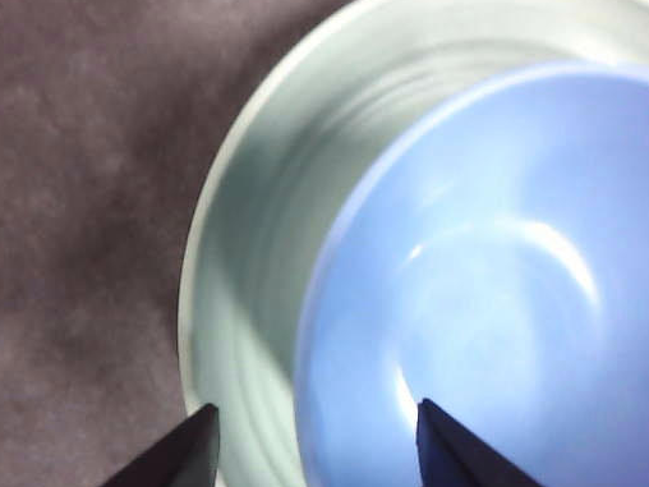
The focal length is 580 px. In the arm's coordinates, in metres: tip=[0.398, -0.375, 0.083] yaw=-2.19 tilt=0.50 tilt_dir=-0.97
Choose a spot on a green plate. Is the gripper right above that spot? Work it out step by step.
Green plate: at (252, 290)
Going straight down, the gripper lands at: (324, 418)
Gap right in the image ~ -0.013 m
Gap up in the image ~ 0.031 m
Image right, in the arm's axes = (cos(yaw), sin(yaw)) = (cos(-2.19), sin(-2.19)) = (-0.580, -0.814)
Image up, in the arm's axes = (-sin(yaw), cos(yaw)) = (0.814, -0.580)
Move = gap right * image right + gap up * image up = -0.013 * (-0.580, -0.814) + 0.031 * (0.814, -0.580) = (0.033, -0.007) m
Goal = tip + move = (0.398, -0.375) + (0.033, -0.007) = (0.431, -0.382) m
Distance to move = sqrt(0.033**2 + (-0.007)**2) = 0.034 m
Lined up (within 0.02 m)? 0.034 >= 0.02, so no
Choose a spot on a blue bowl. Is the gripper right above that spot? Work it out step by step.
Blue bowl: at (516, 317)
Going straight down, the gripper lands at: (324, 418)
Gap right in the image ~ 0.070 m
Gap up in the image ~ 0.024 m
Image right, in the arm's axes = (cos(yaw), sin(yaw)) = (cos(-2.19), sin(-2.19)) = (-0.580, -0.814)
Image up, in the arm's axes = (-sin(yaw), cos(yaw)) = (0.814, -0.580)
Move = gap right * image right + gap up * image up = 0.070 * (-0.580, -0.814) + 0.024 * (0.814, -0.580) = (-0.021, -0.071) m
Goal = tip + move = (0.398, -0.375) + (-0.021, -0.071) = (0.377, -0.446) m
Distance to move = sqrt((-0.021)**2 + (-0.071)**2) = 0.074 m
Lined up (within 0.02 m)? 0.074 >= 0.02, so no
